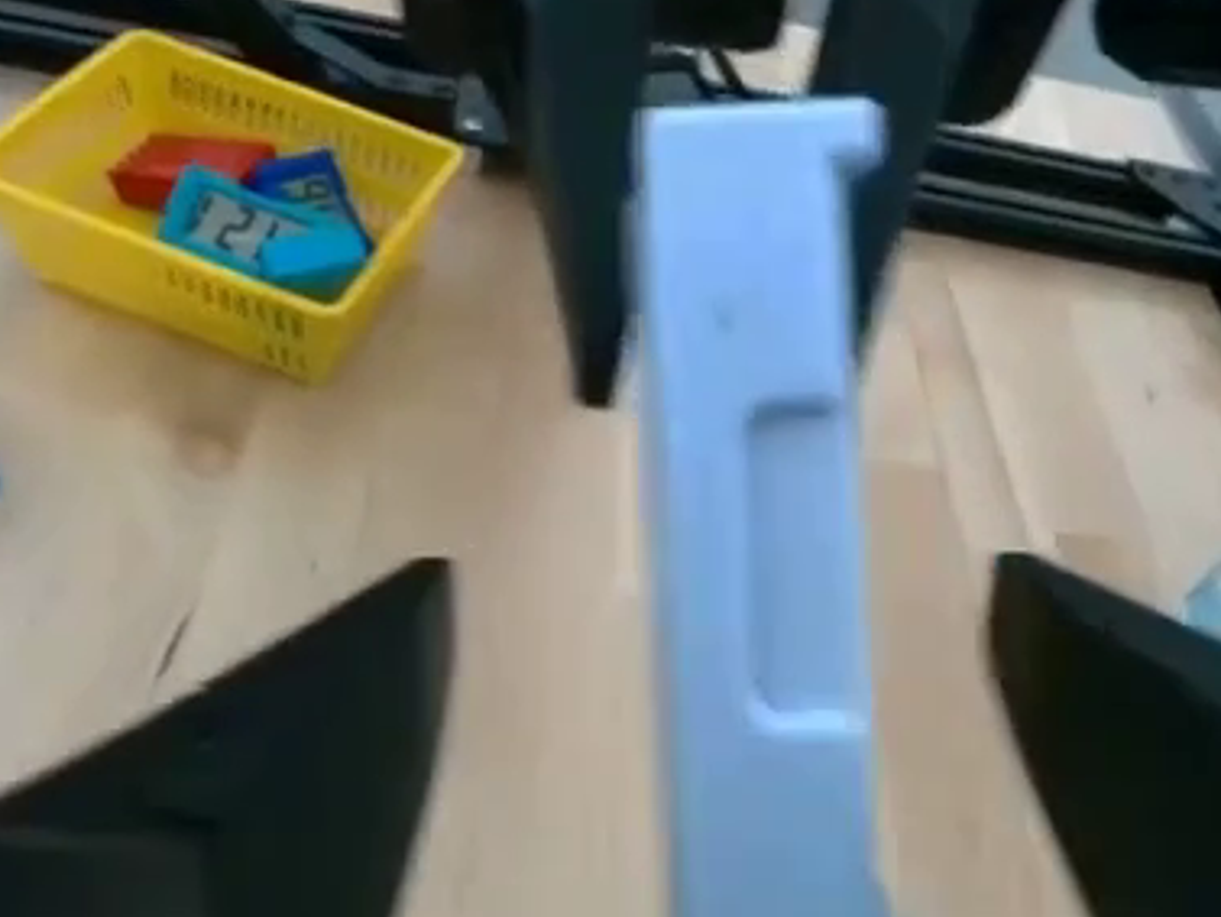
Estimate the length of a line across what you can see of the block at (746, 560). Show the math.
True size ≈ 1.5 cm
Edges: (652, 565), (862, 556)
Size in the image = √((862 − 652)² + (565 − 556)²) = 210 px
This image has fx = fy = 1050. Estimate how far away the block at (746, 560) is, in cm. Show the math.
Depth = focal length × true size ÷ size in the image = 1050 × 1.5 ÷ 210 = 7.5 cm
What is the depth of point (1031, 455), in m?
0.47
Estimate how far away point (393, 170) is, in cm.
44.3
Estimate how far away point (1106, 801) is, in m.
0.09
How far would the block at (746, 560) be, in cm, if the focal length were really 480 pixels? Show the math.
Depth = focal length × true size ÷ size in the image = 480 × 1.5 ÷ 210 = 3.4 cm
